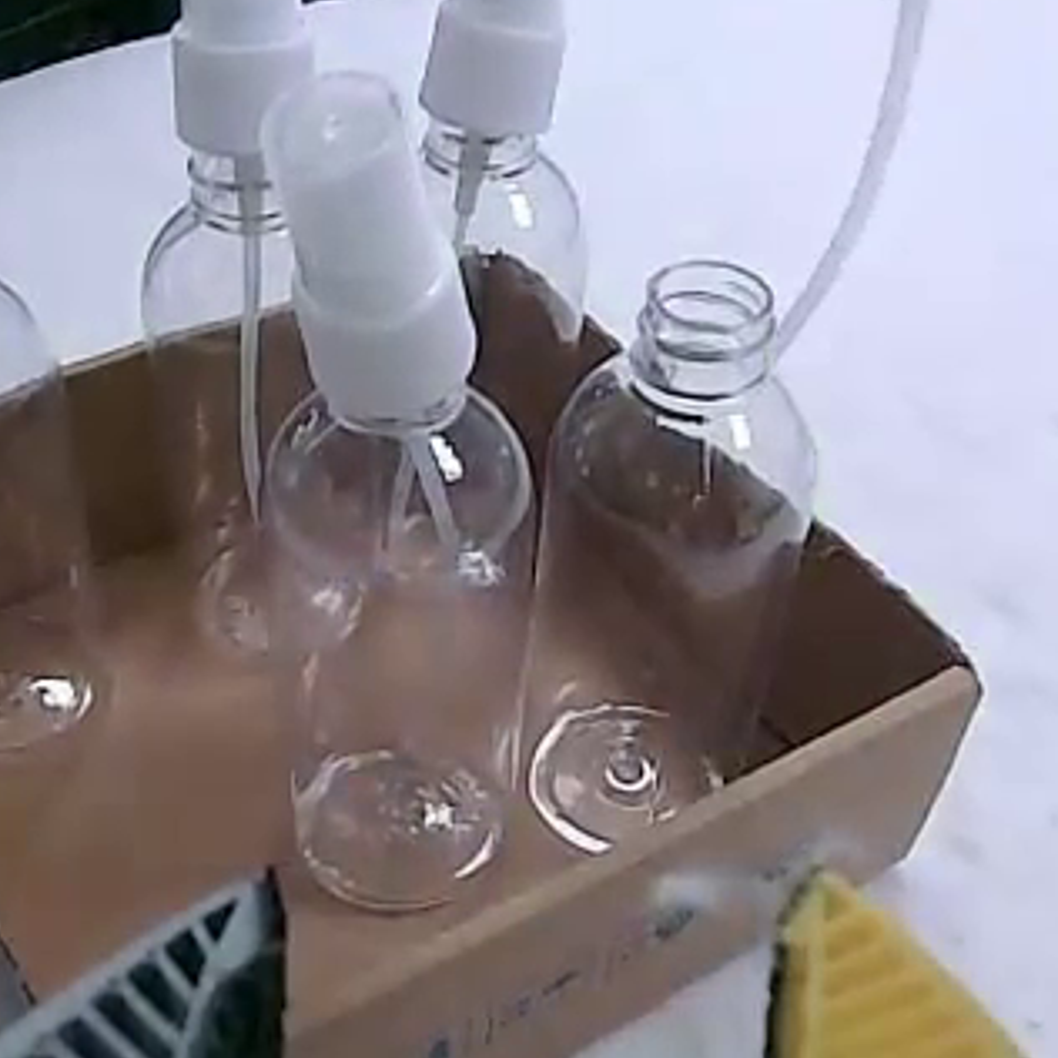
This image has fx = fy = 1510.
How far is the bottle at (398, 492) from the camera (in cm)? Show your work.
True span ~ 4.1 cm
Opposite edges: (266, 492), (530, 492)
Span in pixels = 530 - 266 = 264 px
Depth = focal length * true span / span in pixels = 1510 * 4.1 / 264 = 23.5 cm
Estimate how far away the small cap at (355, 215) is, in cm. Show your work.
True span ~ 4.7 cm
Opposite edges: (318, 77), (412, 419)
Span in pixels = sqrt((412 - 318)**2 + (419 - 77)**2) = 355 px
Depth = focal length * true span / span in pixels = 1510 * 4.7 / 355 = 20.0 cm
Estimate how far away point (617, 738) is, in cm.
29.4
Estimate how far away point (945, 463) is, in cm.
37.6
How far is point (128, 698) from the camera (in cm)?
32.3
